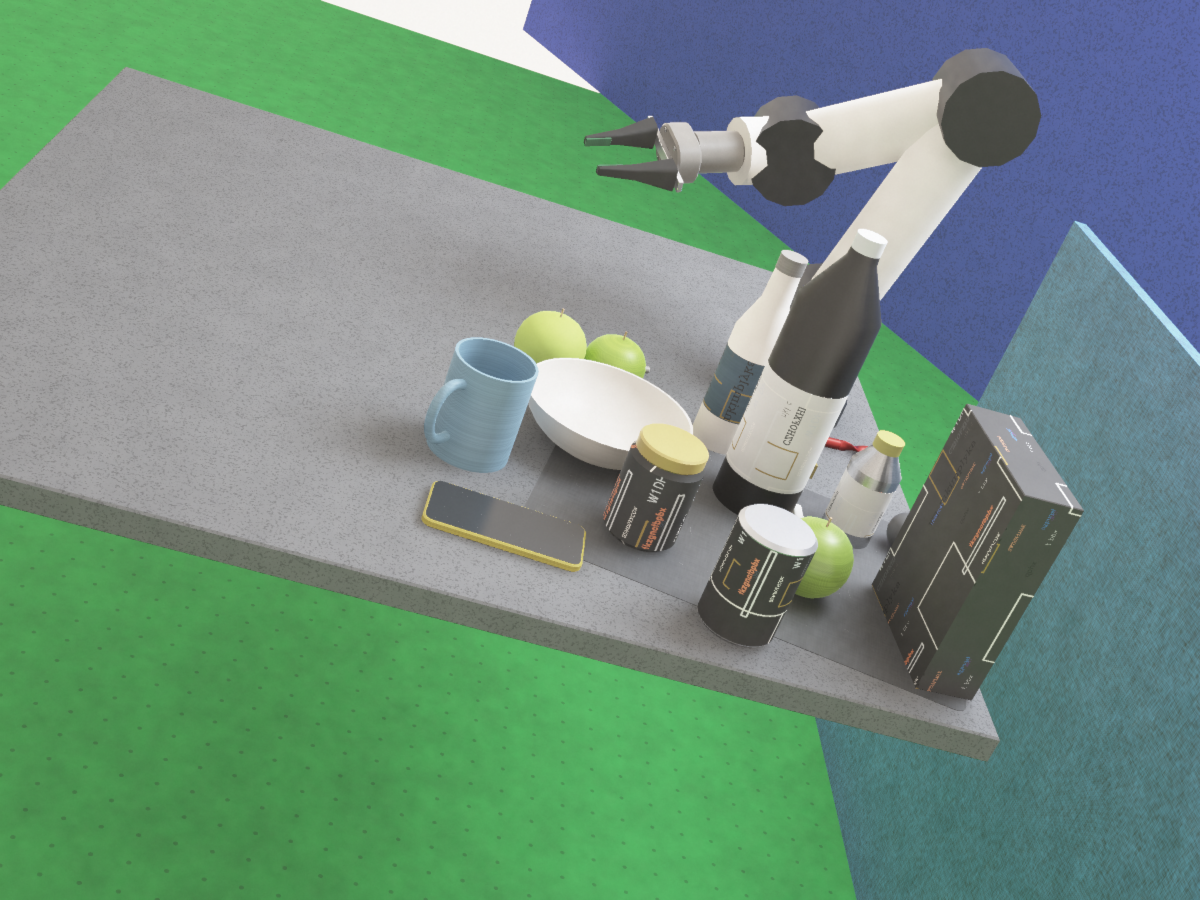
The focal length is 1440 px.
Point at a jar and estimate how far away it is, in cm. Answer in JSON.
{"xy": [656, 487], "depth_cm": 131.9}
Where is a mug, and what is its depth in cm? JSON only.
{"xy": [480, 405], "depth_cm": 134.5}
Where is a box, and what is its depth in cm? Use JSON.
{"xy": [973, 551], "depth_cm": 127.2}
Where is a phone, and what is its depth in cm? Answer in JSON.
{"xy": [505, 526], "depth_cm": 130.1}
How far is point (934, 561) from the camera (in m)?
1.336
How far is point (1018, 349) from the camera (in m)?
2.208
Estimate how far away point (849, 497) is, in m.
1.481
